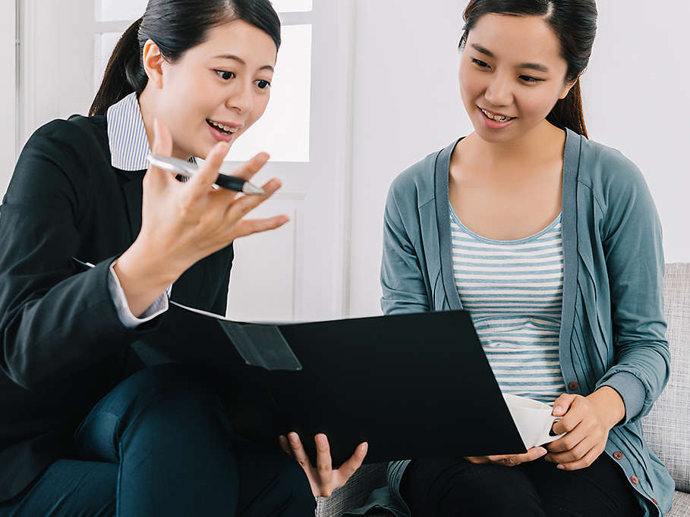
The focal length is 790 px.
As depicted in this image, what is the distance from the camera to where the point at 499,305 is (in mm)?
1319

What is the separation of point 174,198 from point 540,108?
740 mm

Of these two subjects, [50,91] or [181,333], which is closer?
[181,333]

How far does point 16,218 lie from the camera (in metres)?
0.89

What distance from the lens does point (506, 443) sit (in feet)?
3.17

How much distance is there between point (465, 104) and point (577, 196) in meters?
0.24

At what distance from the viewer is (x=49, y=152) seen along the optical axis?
96 cm

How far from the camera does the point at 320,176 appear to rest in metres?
2.50

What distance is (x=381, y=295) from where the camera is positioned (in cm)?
244

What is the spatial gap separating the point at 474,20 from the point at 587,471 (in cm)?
72

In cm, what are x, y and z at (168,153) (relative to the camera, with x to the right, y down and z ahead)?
(-18, -10, 78)

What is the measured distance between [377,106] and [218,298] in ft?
4.45

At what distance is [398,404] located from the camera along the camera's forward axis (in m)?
0.91

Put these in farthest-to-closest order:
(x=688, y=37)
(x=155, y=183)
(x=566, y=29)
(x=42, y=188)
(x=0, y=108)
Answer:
(x=0, y=108)
(x=688, y=37)
(x=566, y=29)
(x=42, y=188)
(x=155, y=183)

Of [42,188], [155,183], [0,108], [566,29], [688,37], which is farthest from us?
[0,108]

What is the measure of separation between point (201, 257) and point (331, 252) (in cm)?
172

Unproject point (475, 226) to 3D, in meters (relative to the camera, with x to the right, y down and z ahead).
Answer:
(0.22, -0.06, 1.36)

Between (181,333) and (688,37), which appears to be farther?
(688,37)

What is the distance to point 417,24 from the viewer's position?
237 cm

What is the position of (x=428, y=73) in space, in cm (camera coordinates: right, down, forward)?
(25, -55, 237)

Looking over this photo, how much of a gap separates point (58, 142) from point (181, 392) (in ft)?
1.21

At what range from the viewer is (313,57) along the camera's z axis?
250 cm
